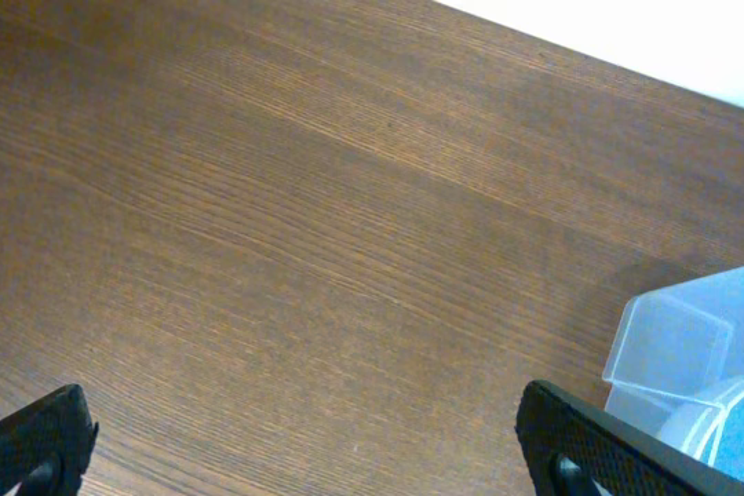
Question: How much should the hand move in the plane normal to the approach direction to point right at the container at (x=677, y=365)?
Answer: Right by 254 millimeters, down by 135 millimeters

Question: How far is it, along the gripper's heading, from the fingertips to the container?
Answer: 169 millimeters

